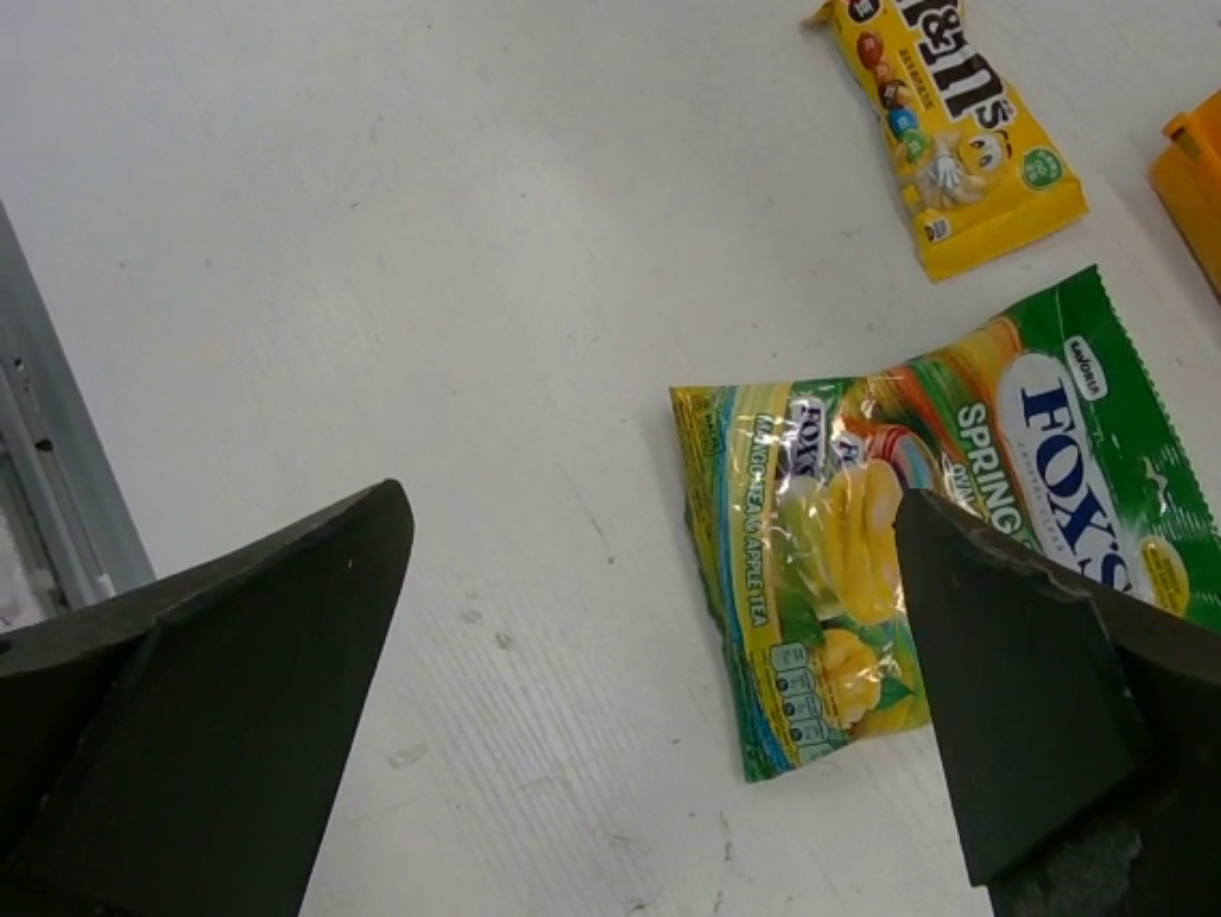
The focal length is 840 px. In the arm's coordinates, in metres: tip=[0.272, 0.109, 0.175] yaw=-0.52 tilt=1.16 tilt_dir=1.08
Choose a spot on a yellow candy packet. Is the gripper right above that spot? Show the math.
Yellow candy packet: pixel (988, 187)
Going straight down, the gripper lands at: (690, 582)
Offset right in the picture: about 0.111 m
Offset up in the picture: about 0.144 m
Picture right, in the arm's axes = (cos(yaw), sin(yaw)) = (cos(-0.52), sin(-0.52)) = (0.868, -0.497)
Picture up, in the arm's axes = (-sin(yaw), cos(yaw)) = (0.497, 0.868)
Move = offset right * picture right + offset up * picture up = 0.111 * (0.868, -0.497) + 0.144 * (0.497, 0.868) = (0.168, 0.070) m
Goal = tip + move = (0.272, 0.109) + (0.168, 0.070) = (0.440, 0.179) m
Distance to move = sqrt(0.168^2 + 0.070^2) = 0.182 m
Lined up (within 0.02 m)? 0.182 >= 0.02, so no
